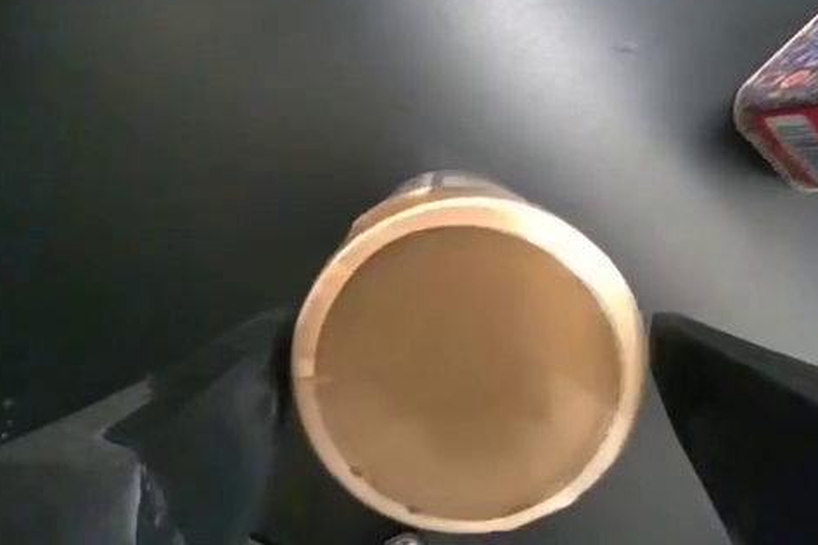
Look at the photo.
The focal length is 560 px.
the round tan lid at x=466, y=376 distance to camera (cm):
9
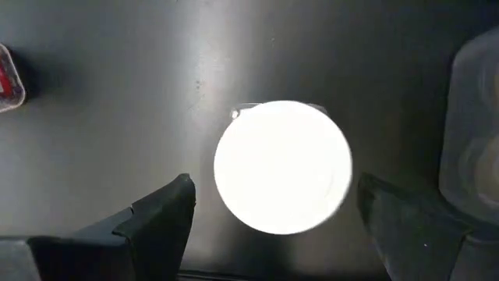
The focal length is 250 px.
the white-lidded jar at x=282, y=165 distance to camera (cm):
8
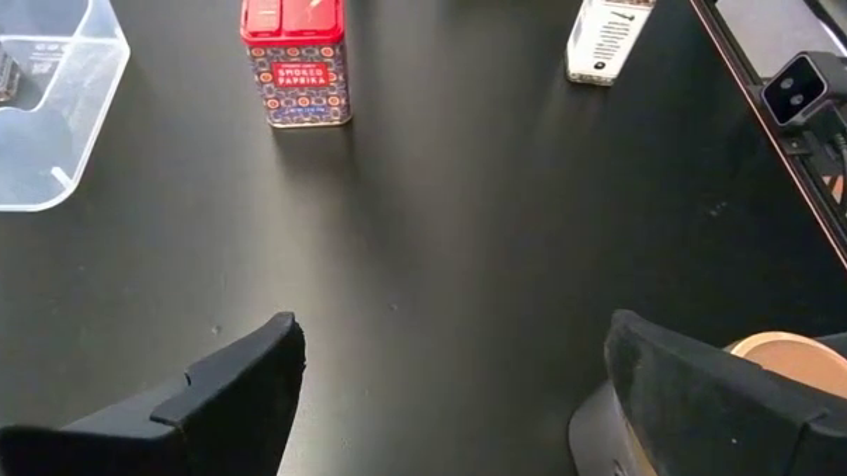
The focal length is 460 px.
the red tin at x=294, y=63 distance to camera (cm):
31
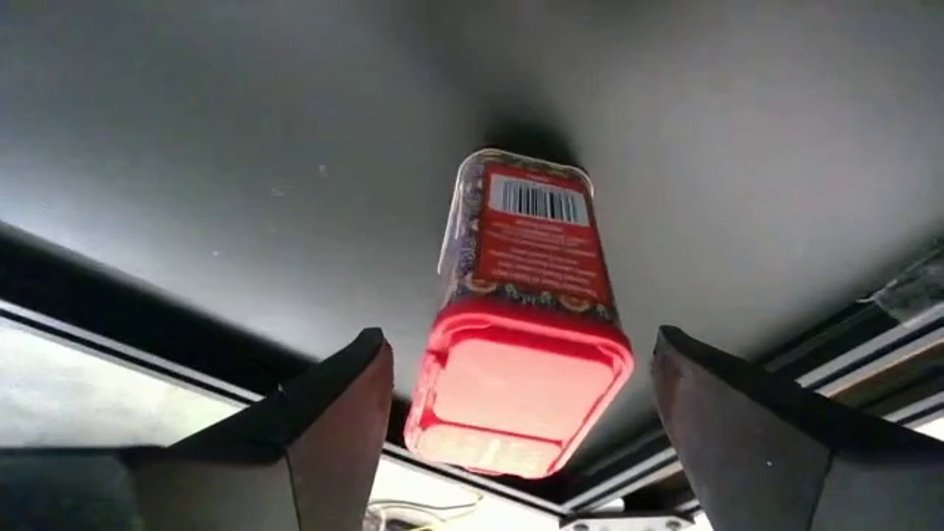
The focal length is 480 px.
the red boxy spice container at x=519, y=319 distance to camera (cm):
11
